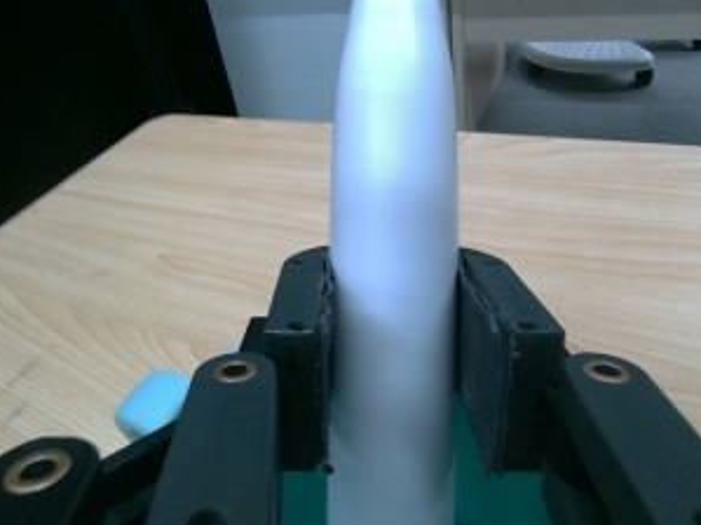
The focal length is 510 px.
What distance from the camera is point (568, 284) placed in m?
0.252

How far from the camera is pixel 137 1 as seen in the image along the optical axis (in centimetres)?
117.6

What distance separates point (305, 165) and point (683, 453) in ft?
1.147

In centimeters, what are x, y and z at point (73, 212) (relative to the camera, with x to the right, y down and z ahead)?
(-21.0, -3.8, 38.4)

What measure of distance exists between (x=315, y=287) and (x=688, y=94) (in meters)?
1.901

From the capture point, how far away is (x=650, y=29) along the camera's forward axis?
1133mm

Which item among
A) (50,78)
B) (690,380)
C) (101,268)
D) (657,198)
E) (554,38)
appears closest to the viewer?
(690,380)

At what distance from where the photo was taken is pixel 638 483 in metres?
0.050

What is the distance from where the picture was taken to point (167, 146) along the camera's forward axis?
0.448 metres

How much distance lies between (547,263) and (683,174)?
118mm

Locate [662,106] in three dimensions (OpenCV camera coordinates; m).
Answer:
(0.956, -0.479, 1.552)

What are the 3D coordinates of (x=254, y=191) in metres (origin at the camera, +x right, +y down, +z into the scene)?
(-0.069, -0.052, 0.367)

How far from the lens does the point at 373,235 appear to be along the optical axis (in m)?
0.090

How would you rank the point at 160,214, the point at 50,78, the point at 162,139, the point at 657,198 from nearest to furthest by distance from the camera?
1. the point at 657,198
2. the point at 160,214
3. the point at 162,139
4. the point at 50,78

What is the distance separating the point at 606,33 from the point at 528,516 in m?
1.288

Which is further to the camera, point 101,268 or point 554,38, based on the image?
point 554,38

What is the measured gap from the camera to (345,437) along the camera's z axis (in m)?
0.093

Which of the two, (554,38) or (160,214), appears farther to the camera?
(554,38)

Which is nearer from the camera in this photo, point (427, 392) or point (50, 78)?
point (427, 392)

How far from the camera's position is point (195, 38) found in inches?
51.38

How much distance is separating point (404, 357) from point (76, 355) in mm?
239

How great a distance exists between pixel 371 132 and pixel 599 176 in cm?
27.5

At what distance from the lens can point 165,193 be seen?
383mm
